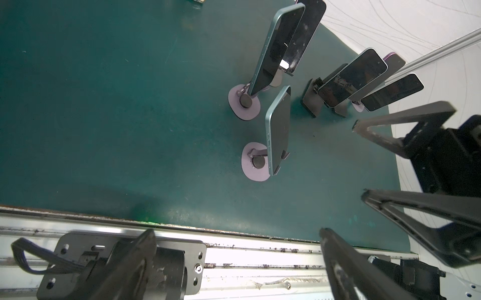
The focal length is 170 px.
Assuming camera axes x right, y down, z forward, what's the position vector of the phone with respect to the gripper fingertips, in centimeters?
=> (6.6, -7.0, 16.4)
